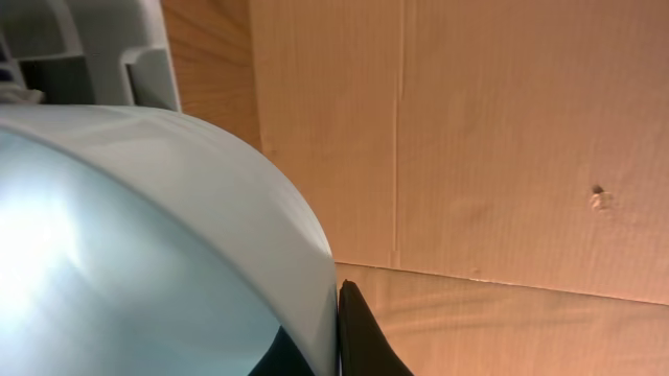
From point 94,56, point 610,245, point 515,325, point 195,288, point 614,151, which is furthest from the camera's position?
point 515,325

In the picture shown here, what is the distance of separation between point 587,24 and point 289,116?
30.0cm

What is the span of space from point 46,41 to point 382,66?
0.279 m

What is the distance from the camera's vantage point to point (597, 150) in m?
0.311

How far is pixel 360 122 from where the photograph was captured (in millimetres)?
381

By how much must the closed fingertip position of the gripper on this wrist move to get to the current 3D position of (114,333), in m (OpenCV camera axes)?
(-0.083, 0.022, 0.034)

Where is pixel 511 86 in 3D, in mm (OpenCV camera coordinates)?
(171, -95, 320)

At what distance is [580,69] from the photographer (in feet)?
0.975

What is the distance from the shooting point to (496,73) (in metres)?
0.321

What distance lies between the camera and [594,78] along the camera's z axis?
29.6 cm

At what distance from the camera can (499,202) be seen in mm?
354

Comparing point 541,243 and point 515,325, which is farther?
point 515,325

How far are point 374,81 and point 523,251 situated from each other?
241 mm

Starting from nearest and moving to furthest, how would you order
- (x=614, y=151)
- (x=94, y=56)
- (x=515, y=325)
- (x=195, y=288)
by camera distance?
1. (x=195, y=288)
2. (x=94, y=56)
3. (x=614, y=151)
4. (x=515, y=325)

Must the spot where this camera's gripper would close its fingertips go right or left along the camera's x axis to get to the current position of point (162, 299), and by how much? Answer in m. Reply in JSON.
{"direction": "left", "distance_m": 0.063}

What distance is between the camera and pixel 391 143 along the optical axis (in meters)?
0.375

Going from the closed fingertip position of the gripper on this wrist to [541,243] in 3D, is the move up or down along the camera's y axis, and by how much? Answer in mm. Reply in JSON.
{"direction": "down", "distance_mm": 25}

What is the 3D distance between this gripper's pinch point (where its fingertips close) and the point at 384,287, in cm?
35.6

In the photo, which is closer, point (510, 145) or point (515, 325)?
point (510, 145)

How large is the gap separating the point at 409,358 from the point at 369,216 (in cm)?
20.5

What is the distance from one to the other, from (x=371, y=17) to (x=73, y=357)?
0.351m

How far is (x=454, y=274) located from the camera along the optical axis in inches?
15.54

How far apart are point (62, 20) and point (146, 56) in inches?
1.57

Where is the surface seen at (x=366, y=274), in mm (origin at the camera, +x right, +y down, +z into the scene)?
(45, 112, 434)

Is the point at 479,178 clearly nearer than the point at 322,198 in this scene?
Yes

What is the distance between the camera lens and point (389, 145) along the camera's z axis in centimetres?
37.7

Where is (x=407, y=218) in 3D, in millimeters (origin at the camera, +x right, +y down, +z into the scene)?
(88, 38, 395)
